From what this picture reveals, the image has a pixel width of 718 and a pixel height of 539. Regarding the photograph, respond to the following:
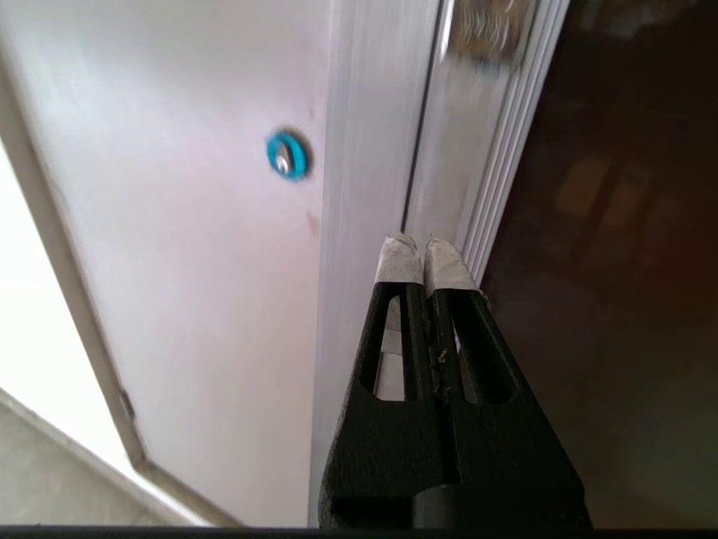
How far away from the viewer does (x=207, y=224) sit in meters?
0.61

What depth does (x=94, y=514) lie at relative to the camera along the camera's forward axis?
1.32 metres

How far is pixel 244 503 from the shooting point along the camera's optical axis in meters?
1.07

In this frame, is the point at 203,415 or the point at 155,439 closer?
the point at 203,415

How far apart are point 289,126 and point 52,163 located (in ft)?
1.50

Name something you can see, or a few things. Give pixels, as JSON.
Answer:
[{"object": "door", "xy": [683, 261]}]

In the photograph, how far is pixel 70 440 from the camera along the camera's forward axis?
140.5 cm

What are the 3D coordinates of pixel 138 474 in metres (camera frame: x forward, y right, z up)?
(1.258, -0.563, -0.525)

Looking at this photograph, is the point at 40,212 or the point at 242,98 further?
the point at 40,212

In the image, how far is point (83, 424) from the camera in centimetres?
126.1

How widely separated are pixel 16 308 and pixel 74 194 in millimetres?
469

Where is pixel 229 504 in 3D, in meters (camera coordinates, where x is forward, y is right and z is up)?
(1.131, -0.298, -0.544)

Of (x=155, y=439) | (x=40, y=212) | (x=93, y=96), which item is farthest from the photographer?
(x=155, y=439)

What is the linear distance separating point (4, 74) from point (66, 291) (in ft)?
1.22

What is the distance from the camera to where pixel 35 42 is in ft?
1.94

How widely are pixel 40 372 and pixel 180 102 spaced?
3.305ft

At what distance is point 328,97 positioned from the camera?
42.3 centimetres

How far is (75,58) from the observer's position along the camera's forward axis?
22.47 inches
